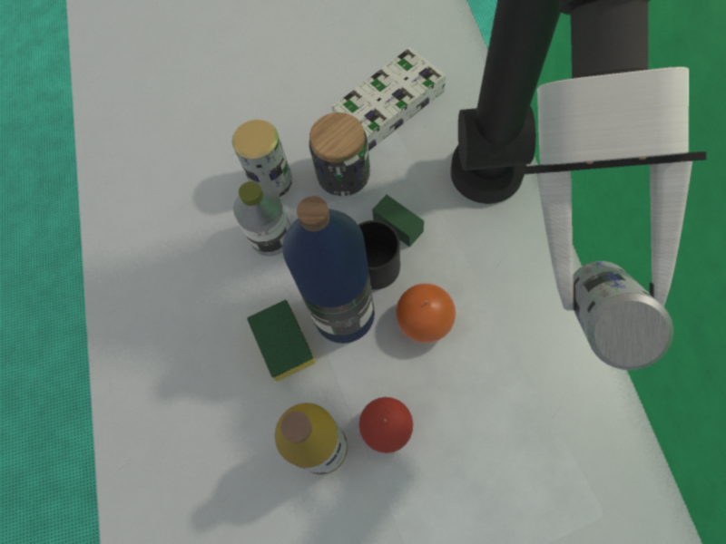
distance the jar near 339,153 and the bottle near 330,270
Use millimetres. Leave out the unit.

272

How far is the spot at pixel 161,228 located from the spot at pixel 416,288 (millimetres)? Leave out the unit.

421

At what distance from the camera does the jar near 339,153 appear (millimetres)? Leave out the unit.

818

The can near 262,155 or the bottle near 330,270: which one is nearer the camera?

bottle

